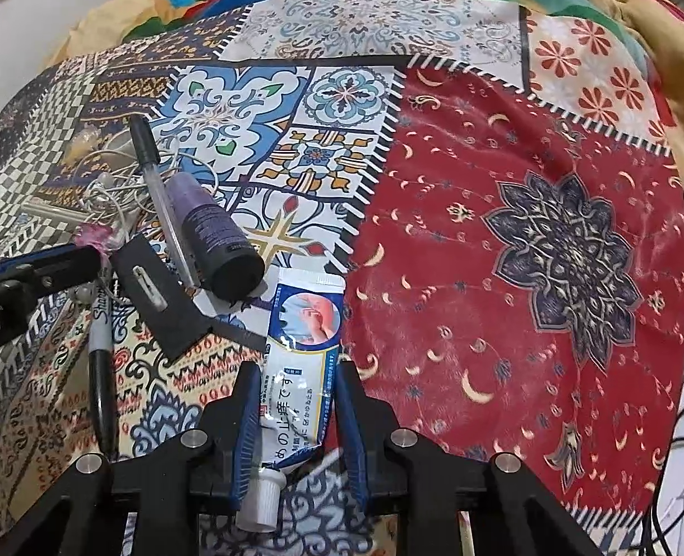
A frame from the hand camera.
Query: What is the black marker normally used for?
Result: Writing or drawing
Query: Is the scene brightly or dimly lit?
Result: The scene is fairly brightly and evenly lit.
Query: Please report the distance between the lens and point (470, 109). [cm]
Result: Somewhere near 19.9 cm.
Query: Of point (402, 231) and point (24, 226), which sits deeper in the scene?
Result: Point (24, 226) is the farther one.
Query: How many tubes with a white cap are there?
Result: One
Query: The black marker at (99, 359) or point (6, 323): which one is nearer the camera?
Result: Looks like point (6, 323).
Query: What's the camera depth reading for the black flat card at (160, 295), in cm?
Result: It's 14.5 cm away.
